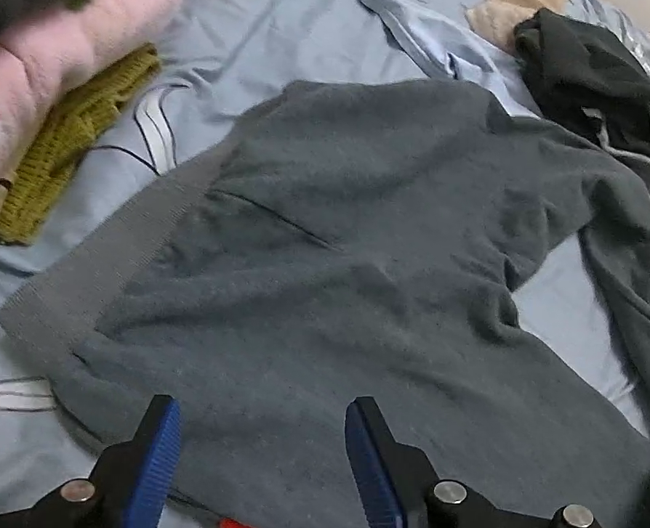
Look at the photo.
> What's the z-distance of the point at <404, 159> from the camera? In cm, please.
About 32.3 cm
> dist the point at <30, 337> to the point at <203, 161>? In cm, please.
About 16.0 cm
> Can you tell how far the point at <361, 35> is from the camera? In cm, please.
About 42.4 cm
